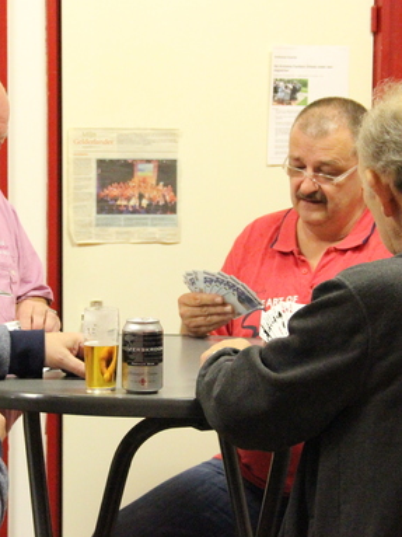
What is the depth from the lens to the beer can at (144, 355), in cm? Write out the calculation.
Edges: (142, 318), (142, 393)
Actual span across the view ~ 14.3 cm
Span in the image = 393 - 318 = 75 px
Focal length ~ 890 px
Depth = focal length * actual span / span in the image = 890 * 14.3 / 75 = 169.7 cm
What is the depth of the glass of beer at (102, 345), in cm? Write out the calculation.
Edges: (99, 300), (99, 392)
Actual span across the view ~ 17.9 cm
Span in the image = 392 - 300 = 92 px
Depth = focal length * actual span / span in the image = 890 * 17.9 / 92 = 173.2 cm
